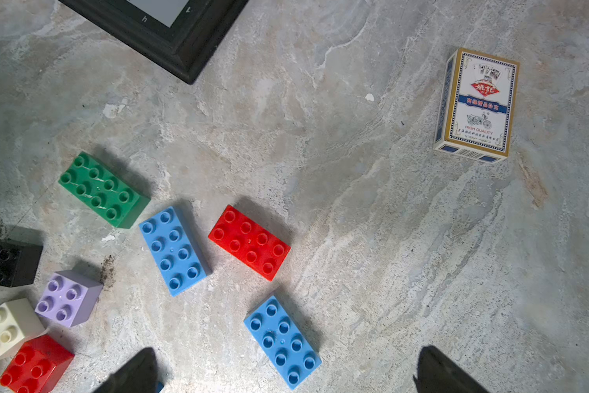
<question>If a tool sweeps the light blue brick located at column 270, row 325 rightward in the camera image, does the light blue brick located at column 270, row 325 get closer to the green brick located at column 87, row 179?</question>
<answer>no</answer>
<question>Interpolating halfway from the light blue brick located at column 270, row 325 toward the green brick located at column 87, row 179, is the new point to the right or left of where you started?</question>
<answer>left</answer>
